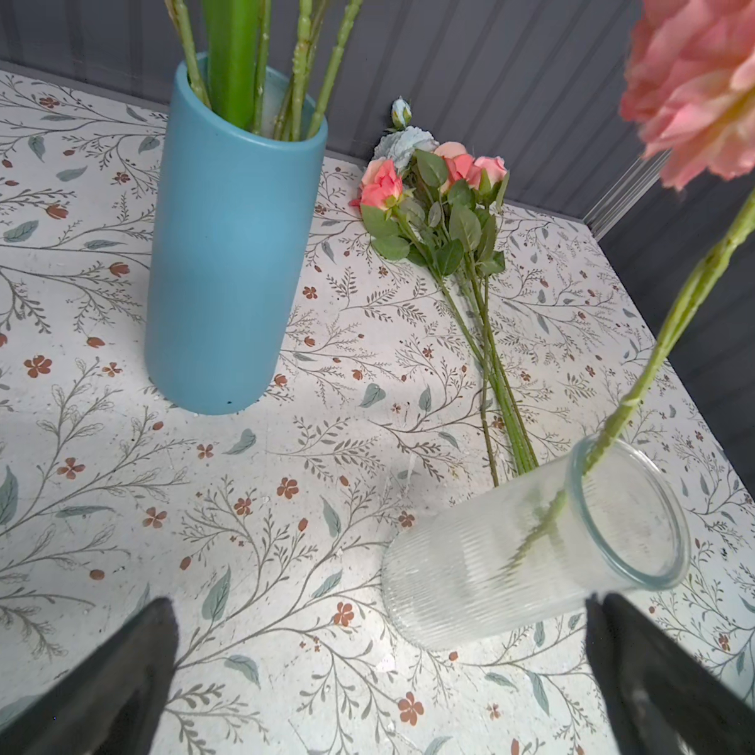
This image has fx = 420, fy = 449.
Someone facing the camera is told to glance toward the blue vase. With 12 o'clock straight ahead, should they glance nearer 3 o'clock or 9 o'clock?
=> 3 o'clock
Which side of centre, right or left, is the only one the blue vase is absent from?
=> Right
